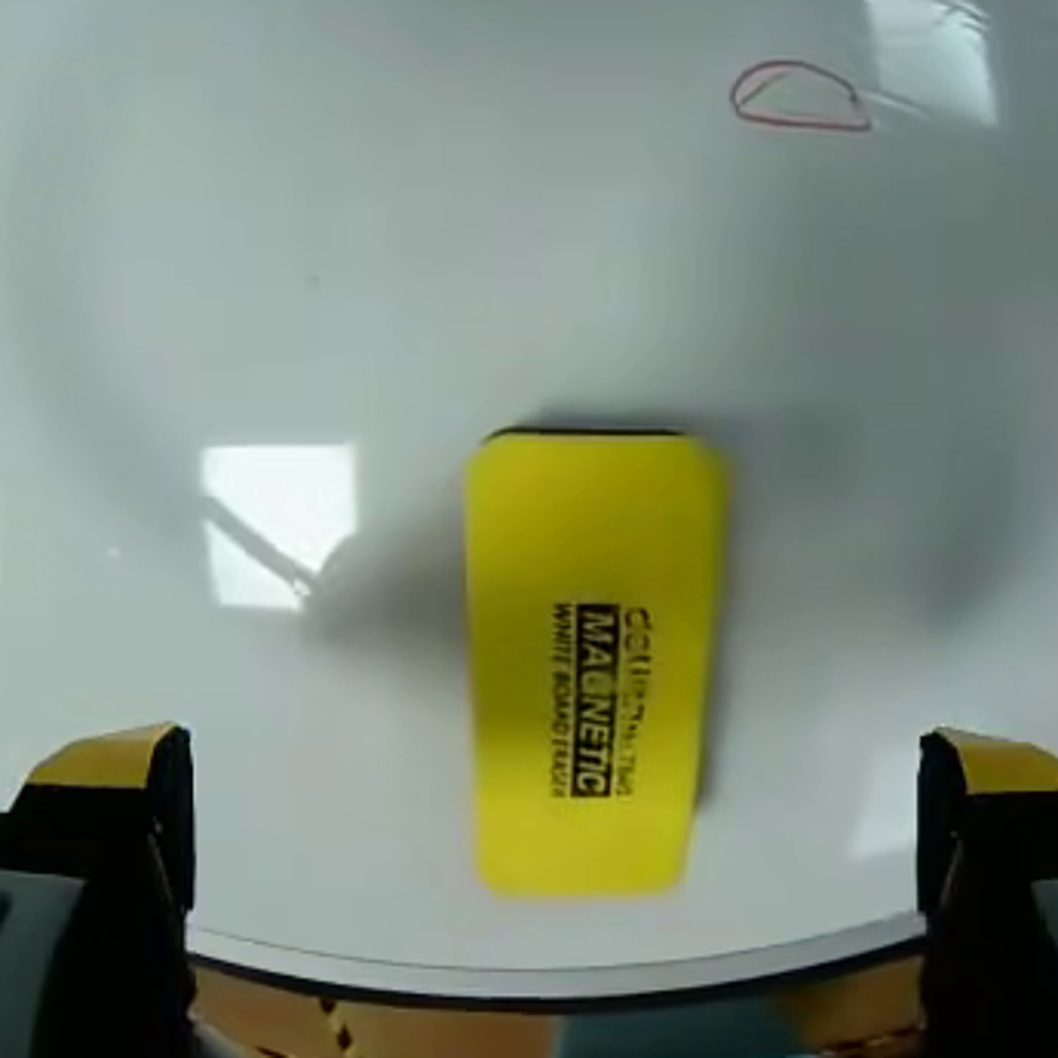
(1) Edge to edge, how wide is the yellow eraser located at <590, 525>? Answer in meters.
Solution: About 0.048 m across.
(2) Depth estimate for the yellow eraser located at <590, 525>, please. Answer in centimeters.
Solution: About 12.2 cm.
